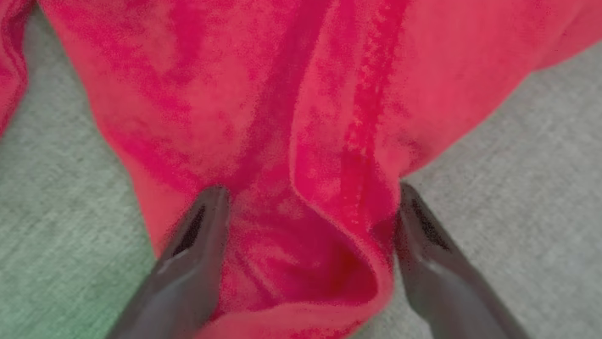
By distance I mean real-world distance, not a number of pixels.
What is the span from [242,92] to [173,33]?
2.2cm

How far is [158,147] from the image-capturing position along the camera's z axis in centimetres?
10.3

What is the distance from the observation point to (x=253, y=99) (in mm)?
102

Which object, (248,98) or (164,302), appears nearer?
(164,302)

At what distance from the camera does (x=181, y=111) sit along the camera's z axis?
0.10 meters

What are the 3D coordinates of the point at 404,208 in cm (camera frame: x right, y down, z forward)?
(2.3, 0.9, 9.2)

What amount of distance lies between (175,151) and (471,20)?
0.08 meters

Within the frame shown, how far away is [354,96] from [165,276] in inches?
2.10

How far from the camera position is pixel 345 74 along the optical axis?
0.09 m

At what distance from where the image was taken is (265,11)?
100mm

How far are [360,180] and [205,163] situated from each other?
0.04 metres

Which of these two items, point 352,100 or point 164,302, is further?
point 352,100

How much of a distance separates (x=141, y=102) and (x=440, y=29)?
2.84 inches

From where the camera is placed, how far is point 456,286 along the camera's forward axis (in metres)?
0.07

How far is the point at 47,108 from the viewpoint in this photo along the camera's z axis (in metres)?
0.10

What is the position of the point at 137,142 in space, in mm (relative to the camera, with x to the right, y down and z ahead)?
(-39, -6, 101)

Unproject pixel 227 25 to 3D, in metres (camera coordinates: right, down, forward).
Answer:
(-0.018, -0.035, 0.100)

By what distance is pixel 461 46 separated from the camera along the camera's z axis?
95mm

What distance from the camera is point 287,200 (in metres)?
0.10
